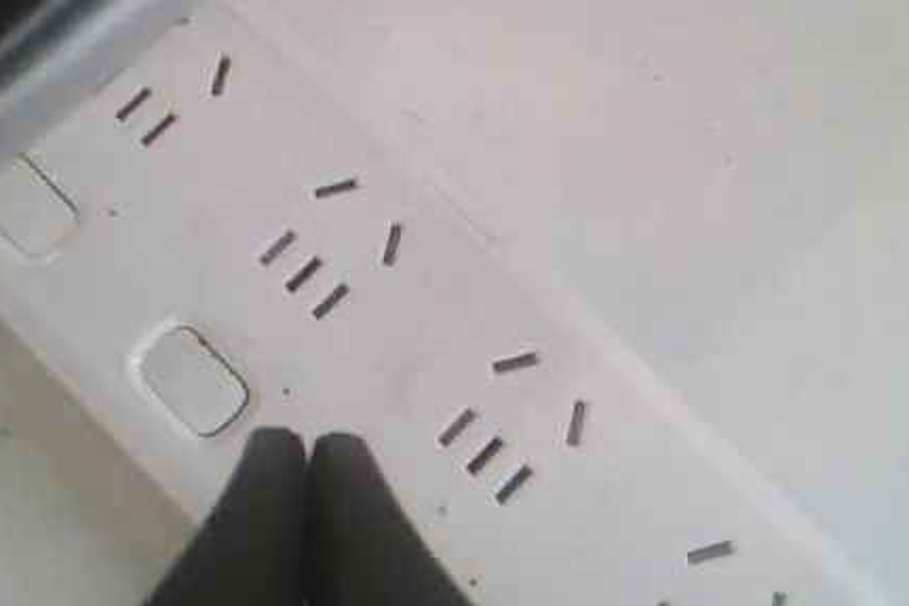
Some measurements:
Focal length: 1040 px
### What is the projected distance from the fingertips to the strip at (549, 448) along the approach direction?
About 2.4 inches.

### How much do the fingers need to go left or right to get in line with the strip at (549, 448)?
Probably 1.7 inches right.

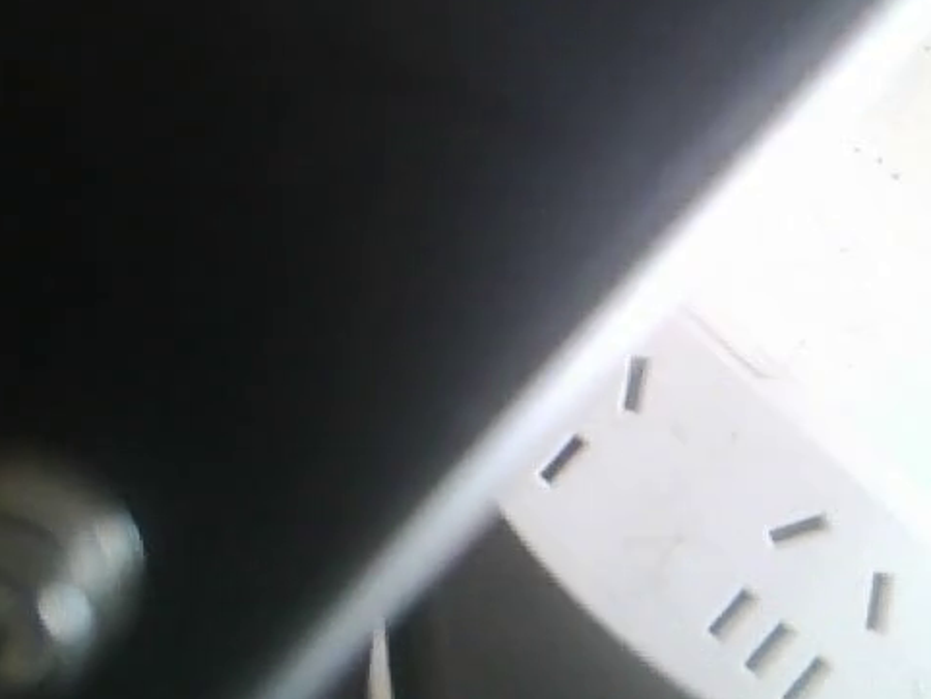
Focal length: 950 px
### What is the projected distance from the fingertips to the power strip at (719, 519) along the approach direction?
About 0.8 inches.

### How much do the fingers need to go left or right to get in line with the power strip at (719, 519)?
Probably 2.0 inches right.

